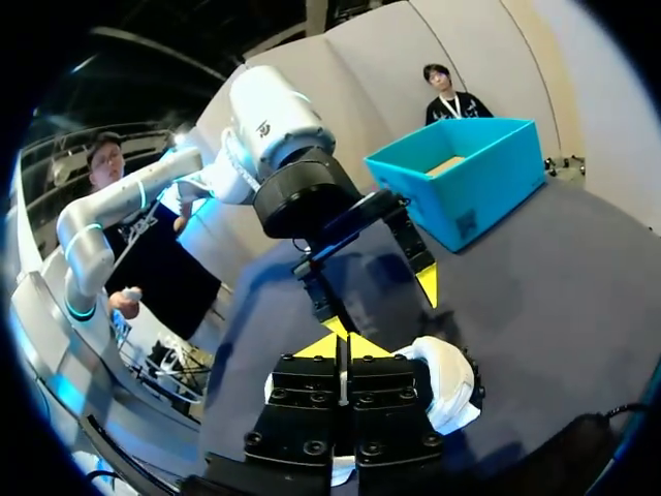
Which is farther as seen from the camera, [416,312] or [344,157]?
[344,157]

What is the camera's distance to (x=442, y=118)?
1252 mm

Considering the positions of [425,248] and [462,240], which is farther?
[462,240]

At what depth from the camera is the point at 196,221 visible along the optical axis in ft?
5.726

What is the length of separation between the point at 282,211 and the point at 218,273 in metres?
2.354

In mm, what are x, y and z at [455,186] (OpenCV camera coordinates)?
(162, -99, 278)

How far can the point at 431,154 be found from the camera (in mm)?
600

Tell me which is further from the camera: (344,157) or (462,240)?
(344,157)

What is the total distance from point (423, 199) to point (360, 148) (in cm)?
141.8

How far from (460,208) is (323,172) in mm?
243

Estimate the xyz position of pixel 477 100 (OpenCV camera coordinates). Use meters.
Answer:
(0.987, -1.140, 1.087)

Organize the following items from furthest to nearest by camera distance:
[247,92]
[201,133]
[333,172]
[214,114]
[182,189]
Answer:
[201,133]
[214,114]
[182,189]
[247,92]
[333,172]

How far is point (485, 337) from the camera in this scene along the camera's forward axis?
209 mm

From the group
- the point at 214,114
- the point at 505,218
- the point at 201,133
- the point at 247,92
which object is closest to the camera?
the point at 247,92

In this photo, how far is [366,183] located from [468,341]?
158.9 cm

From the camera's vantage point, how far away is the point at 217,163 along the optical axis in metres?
0.280

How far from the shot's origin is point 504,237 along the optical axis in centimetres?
29.4

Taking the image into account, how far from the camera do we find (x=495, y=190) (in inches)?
11.50

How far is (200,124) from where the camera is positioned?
1378 millimetres

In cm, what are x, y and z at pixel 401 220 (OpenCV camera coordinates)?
(4.8, -2.9, 18.1)

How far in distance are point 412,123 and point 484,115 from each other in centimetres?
61.3

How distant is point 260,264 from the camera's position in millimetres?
831

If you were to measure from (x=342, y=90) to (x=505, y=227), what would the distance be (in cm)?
161.9
